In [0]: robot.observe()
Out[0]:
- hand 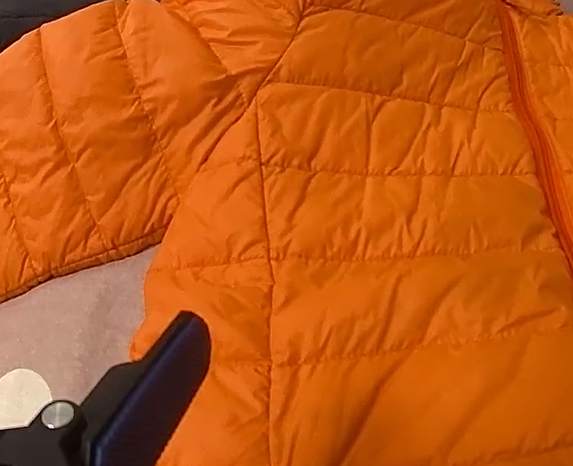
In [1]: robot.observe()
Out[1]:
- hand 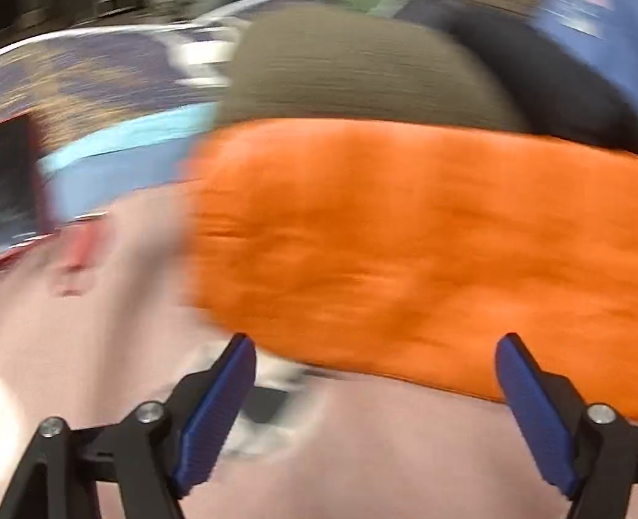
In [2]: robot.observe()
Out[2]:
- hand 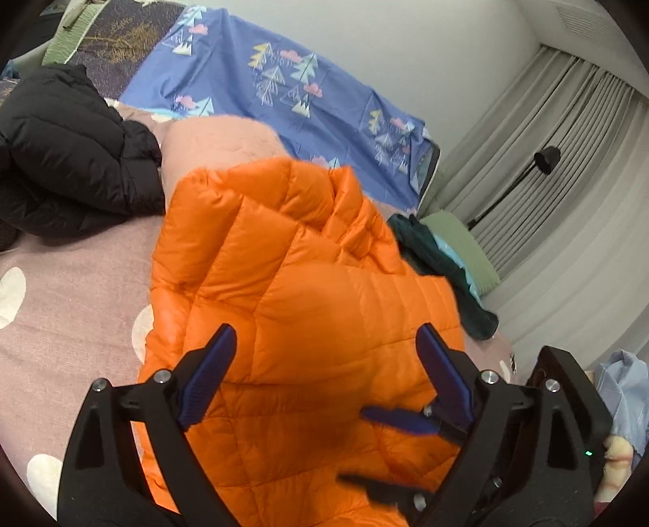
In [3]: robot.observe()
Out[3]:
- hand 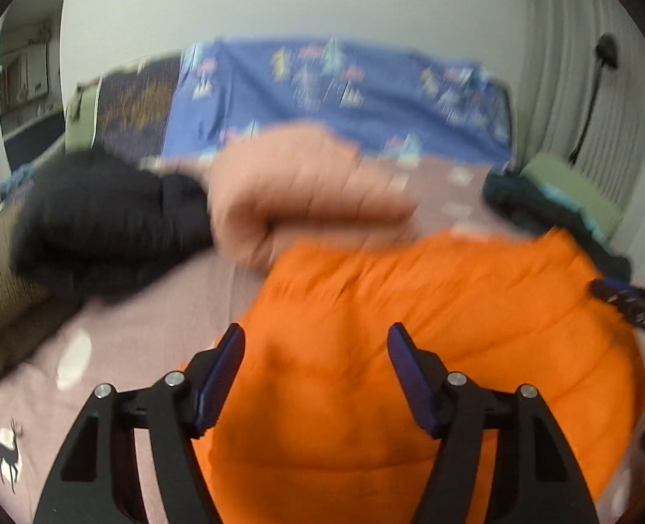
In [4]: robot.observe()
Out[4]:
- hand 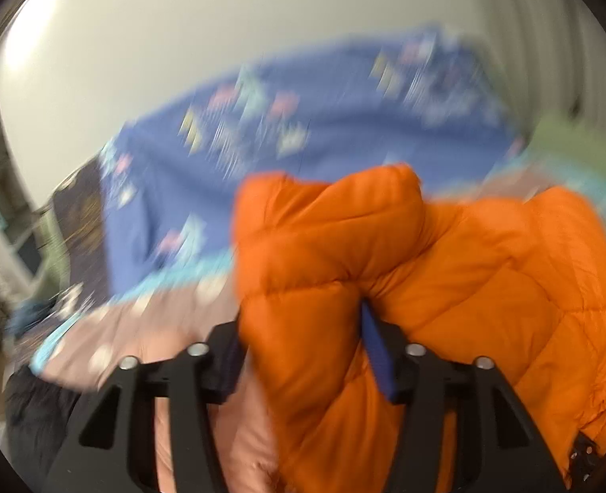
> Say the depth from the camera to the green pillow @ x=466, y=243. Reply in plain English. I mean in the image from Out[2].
About 113.9 cm.
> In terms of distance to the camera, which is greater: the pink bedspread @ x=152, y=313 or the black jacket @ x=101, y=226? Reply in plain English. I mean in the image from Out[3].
It's the pink bedspread.
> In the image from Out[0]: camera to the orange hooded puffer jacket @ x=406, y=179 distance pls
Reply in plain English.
I'd estimate 25.0 cm.
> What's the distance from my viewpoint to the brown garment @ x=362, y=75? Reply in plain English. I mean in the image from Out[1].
24.1 cm.
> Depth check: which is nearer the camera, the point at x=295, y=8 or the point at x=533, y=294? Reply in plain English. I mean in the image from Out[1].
The point at x=533, y=294, by the look of it.
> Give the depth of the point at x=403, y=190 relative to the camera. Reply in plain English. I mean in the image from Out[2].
About 120.0 cm.
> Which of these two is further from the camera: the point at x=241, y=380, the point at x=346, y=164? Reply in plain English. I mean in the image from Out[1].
The point at x=346, y=164.
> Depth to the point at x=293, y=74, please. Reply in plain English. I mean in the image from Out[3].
It's roughly 80.8 cm from the lens.
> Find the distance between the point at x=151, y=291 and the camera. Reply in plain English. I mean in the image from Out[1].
Depth: 23.9 cm.
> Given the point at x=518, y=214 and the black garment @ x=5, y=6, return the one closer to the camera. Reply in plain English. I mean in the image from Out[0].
The point at x=518, y=214 is closer.
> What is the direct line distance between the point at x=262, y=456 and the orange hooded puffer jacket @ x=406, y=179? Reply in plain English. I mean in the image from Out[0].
Approximately 15.8 cm.
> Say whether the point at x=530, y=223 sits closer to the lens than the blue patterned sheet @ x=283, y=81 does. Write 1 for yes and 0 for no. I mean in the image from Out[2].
0
